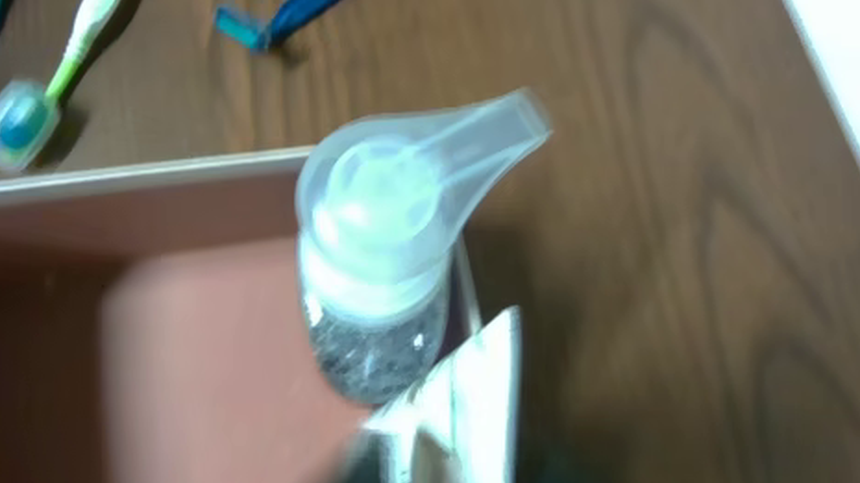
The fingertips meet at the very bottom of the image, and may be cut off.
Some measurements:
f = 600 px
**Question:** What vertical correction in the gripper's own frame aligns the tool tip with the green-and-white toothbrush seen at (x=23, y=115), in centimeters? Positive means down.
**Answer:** -2.1

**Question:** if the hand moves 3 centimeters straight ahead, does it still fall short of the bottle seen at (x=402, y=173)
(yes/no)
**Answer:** Yes

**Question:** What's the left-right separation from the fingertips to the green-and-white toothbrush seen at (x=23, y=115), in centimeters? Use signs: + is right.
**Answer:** -18.7

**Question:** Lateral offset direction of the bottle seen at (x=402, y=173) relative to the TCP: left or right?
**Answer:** left

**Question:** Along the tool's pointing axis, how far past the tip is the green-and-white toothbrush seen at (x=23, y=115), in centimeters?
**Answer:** 18.8

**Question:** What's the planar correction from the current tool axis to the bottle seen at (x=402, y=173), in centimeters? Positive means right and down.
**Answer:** -1.0, -3.6

